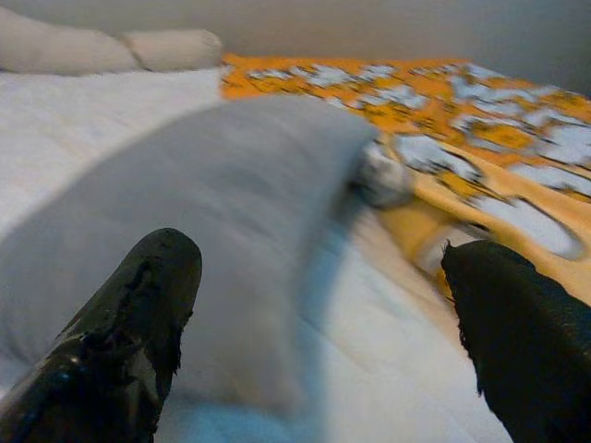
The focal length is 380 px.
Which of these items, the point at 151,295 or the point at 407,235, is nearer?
the point at 151,295

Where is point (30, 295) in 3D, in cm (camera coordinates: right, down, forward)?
(-13.9, 4.1, 19.9)

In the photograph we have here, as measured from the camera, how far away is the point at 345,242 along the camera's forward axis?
415mm

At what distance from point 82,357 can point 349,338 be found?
28.1cm

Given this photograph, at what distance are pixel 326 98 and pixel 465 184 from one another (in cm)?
47.8

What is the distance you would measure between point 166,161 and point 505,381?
224 mm

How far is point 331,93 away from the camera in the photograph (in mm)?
887

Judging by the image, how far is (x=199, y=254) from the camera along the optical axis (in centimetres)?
10.3

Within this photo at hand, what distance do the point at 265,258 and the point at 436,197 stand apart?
0.223m

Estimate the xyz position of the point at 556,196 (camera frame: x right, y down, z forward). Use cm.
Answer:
(30.5, -2.6, 43.8)

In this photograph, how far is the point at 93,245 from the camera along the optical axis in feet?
0.663

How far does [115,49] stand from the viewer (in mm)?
1073

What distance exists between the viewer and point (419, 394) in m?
0.280

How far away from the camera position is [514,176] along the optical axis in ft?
1.542

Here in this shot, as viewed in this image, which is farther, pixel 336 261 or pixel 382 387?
pixel 336 261

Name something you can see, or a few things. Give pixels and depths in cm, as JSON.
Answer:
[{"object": "grey pillow", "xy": [202, 221], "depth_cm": 20.6}]

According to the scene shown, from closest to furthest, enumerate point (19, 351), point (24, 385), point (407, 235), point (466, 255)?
point (24, 385) → point (466, 255) → point (19, 351) → point (407, 235)

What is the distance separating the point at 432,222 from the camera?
36.8 centimetres
